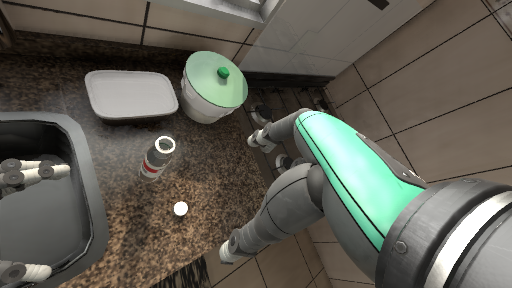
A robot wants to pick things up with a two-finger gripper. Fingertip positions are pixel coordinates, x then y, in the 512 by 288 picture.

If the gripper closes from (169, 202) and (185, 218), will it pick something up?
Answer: Yes

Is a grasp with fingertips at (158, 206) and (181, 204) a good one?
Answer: No

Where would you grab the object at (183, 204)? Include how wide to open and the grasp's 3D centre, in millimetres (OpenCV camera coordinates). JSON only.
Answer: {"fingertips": [[174, 198], [183, 219]], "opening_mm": 54, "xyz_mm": [-185, 156, 481]}

